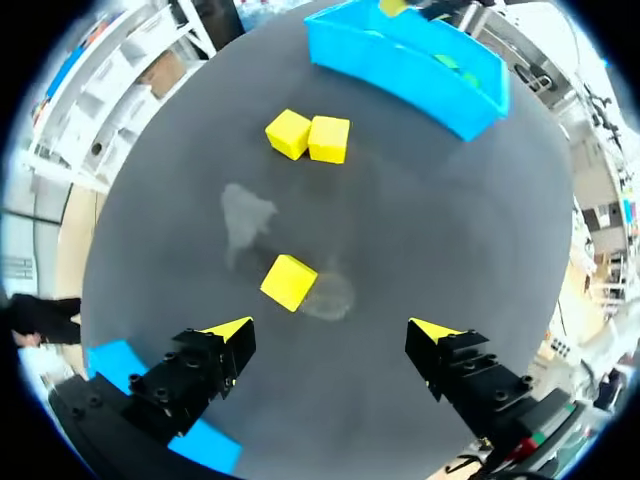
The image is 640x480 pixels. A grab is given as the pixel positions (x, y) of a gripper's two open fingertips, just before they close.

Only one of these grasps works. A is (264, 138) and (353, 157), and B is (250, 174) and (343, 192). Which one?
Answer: A

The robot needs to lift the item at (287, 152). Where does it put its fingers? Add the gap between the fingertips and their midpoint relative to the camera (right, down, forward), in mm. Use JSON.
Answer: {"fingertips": [[266, 136], [353, 153]], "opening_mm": 86, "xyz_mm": [-20, -93, 178]}

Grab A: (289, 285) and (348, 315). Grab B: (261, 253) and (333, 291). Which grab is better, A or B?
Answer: B

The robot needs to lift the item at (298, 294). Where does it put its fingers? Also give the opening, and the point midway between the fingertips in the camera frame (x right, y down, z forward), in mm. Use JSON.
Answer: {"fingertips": [[266, 262], [320, 298]], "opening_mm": 53, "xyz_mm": [-30, 29, 167]}

